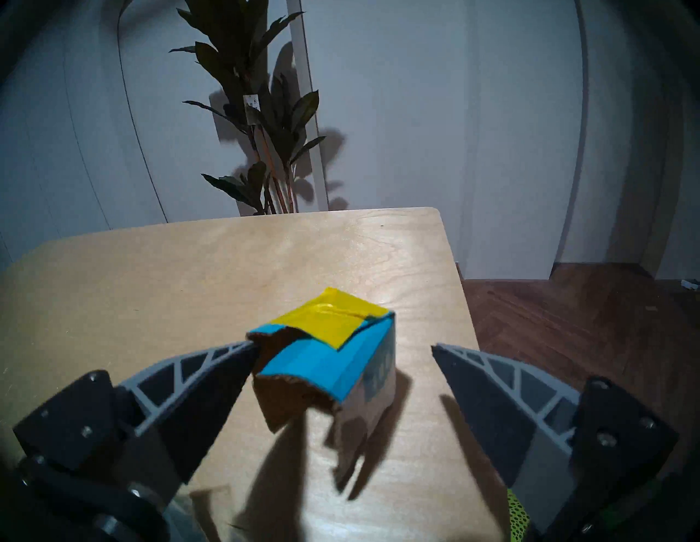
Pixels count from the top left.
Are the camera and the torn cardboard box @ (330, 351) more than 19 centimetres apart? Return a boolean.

False

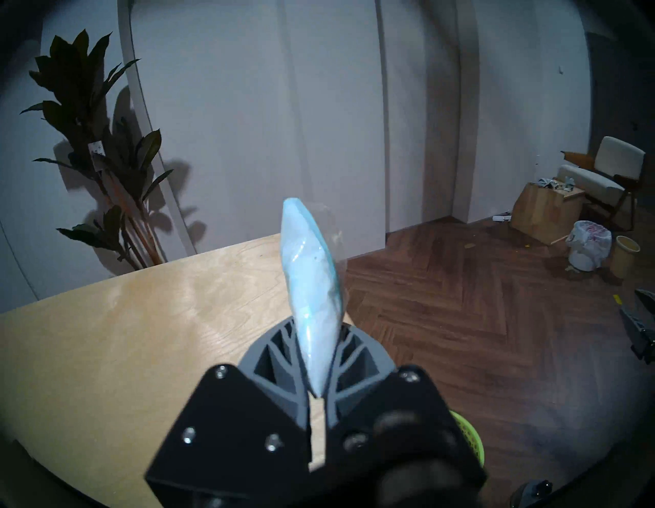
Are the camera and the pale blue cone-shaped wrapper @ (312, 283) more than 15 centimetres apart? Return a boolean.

False

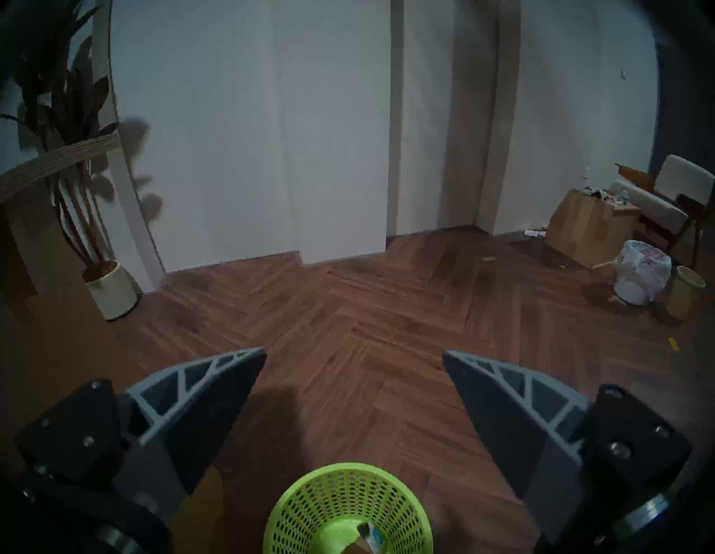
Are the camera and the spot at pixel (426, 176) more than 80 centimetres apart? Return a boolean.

True

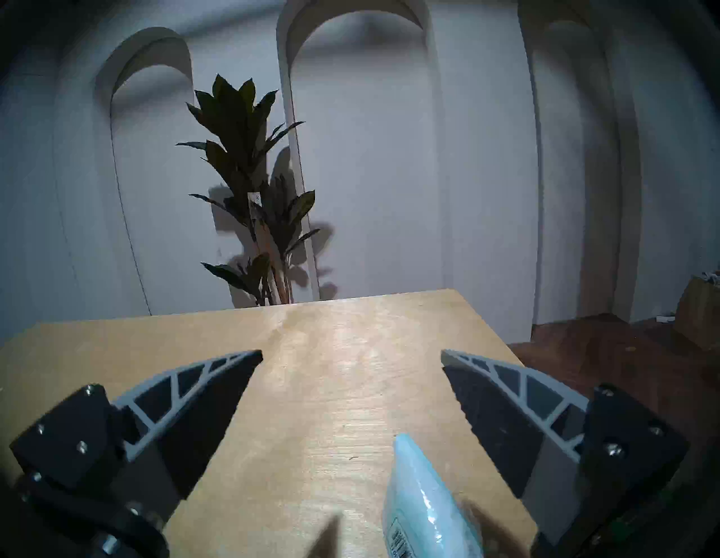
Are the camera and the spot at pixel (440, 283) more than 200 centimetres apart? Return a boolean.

False

